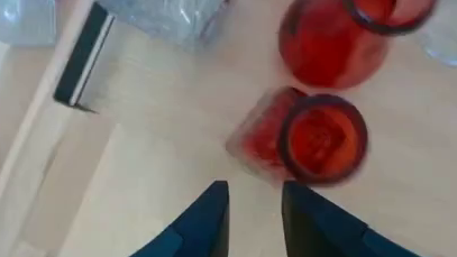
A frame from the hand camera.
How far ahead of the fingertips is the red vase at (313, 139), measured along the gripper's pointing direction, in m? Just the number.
0.03
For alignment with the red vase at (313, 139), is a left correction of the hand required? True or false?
false
